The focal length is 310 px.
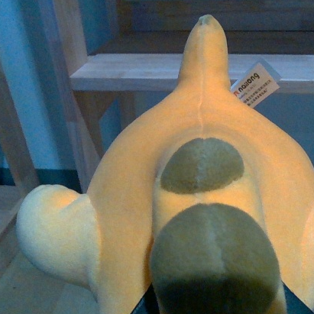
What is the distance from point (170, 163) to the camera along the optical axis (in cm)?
7.7

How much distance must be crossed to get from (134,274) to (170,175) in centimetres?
5.4

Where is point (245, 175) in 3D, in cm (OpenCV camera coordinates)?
(2.2, 0.5, 7.5)

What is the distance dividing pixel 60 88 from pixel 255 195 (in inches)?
13.38

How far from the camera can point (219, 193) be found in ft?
0.231

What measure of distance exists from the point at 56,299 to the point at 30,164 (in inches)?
13.24

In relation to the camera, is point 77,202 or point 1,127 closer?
point 77,202

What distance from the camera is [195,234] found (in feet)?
0.202

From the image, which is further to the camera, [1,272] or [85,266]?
[1,272]

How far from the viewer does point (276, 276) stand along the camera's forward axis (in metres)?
0.061

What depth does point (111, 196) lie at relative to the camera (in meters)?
0.129

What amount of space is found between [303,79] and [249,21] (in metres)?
0.289

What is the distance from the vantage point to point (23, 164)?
774 mm

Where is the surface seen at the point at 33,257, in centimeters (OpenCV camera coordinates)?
(-5.3, 4.3, 13.5)

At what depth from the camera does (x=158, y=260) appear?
63 mm

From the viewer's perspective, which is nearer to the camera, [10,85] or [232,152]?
[232,152]

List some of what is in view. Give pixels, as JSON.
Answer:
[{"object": "white label", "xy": [255, 84]}, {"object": "plush animal", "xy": [202, 221]}]

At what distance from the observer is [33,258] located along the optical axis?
0.444ft
